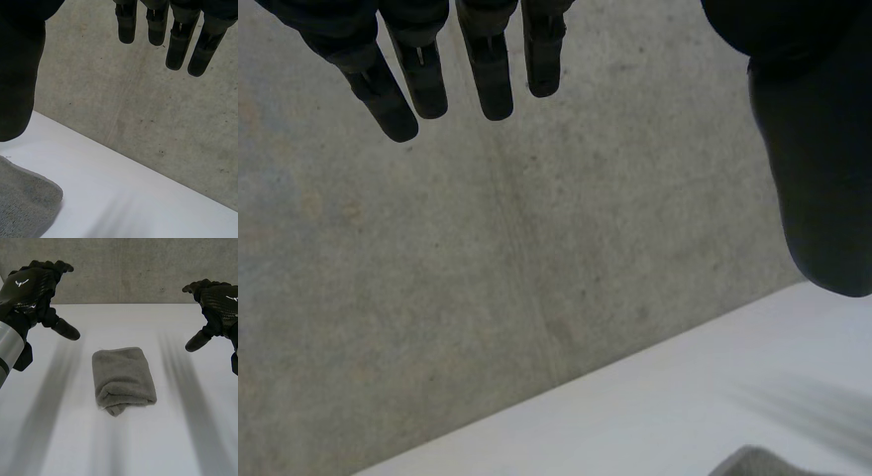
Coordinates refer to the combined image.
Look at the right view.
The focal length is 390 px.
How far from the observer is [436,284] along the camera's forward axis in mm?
671

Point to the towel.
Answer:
(762, 464)

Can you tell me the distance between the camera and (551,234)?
0.738 meters

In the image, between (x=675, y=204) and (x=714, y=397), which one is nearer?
(x=714, y=397)

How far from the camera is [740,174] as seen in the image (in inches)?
34.60

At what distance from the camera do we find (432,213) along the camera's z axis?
672mm

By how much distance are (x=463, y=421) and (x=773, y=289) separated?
734mm

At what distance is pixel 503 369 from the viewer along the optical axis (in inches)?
27.69

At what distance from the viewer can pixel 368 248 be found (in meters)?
0.639

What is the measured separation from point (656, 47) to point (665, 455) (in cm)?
76.1

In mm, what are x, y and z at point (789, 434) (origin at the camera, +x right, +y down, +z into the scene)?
(261, 216, 430)

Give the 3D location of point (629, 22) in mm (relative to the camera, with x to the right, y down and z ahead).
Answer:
(153, -451, 800)

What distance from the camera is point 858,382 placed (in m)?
0.489

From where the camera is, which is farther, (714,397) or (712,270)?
(712,270)

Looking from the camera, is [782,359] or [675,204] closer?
[782,359]

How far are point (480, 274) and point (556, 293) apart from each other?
0.148 metres

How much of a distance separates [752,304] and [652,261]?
0.269 meters

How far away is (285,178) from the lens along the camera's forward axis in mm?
604
